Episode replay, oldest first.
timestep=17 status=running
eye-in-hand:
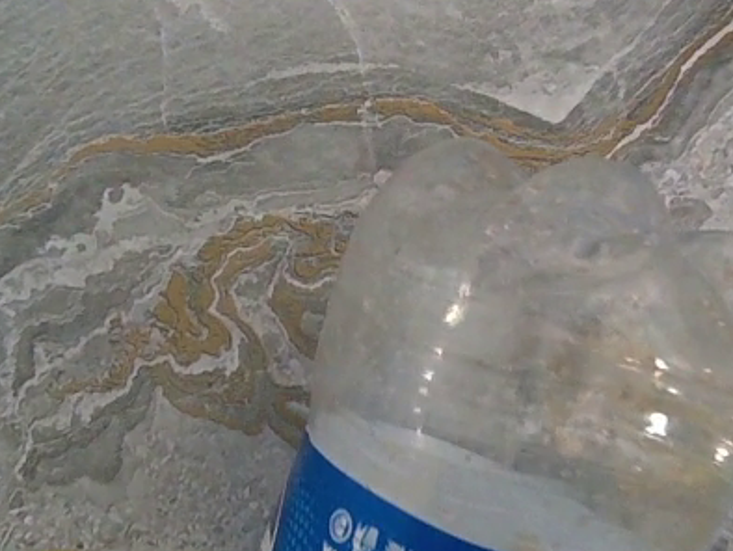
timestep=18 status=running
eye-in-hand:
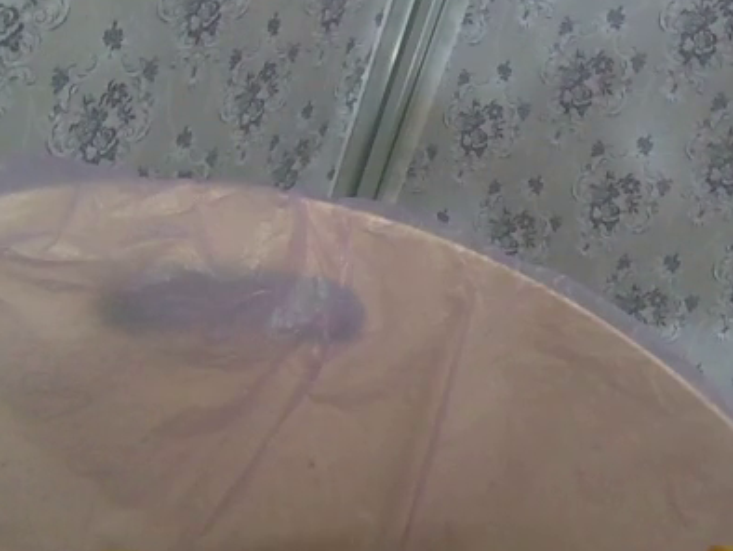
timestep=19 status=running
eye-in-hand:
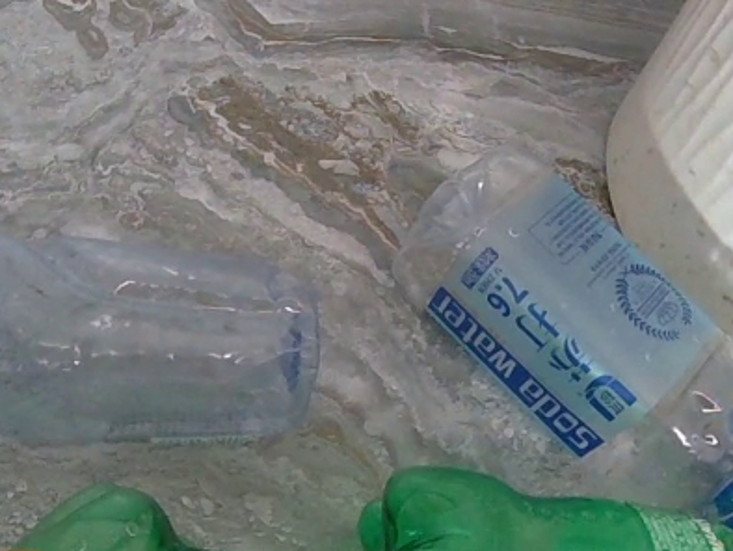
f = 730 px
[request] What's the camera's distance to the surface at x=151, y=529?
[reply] It's roughly 6.1 inches from the lens.
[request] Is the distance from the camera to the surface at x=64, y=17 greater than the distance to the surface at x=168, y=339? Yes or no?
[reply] Yes
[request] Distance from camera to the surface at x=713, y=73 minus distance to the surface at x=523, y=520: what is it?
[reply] 3.3 inches behind.
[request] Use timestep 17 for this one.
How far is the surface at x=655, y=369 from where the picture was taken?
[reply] That's 5.6 inches.
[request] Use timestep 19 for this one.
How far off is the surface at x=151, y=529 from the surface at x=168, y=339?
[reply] Close to 2.1 inches.
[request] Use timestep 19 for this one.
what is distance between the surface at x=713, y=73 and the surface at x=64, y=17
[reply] Roughly 10.1 inches in a straight line.
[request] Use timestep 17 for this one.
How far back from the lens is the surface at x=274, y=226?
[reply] The surface at x=274, y=226 sits about 5.6 inches away.
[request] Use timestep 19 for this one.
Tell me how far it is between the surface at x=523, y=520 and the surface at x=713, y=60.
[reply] They're about 7.4 inches apart.
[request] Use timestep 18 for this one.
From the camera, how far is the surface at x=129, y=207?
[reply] About 8.0 inches from the camera.
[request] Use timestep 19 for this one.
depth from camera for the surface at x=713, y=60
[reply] The camera is 10.5 inches from the surface at x=713, y=60.
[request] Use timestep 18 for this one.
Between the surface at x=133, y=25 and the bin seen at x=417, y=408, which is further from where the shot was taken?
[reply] That would be the surface at x=133, y=25.
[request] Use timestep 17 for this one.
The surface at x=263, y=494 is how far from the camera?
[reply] Close to 5.4 inches.
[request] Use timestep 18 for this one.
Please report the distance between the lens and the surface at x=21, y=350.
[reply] Looks like 8.2 inches.
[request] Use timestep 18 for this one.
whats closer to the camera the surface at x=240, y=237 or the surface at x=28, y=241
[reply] I'd say the surface at x=28, y=241.
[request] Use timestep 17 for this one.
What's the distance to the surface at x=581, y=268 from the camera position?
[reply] 5.7 inches from the camera.
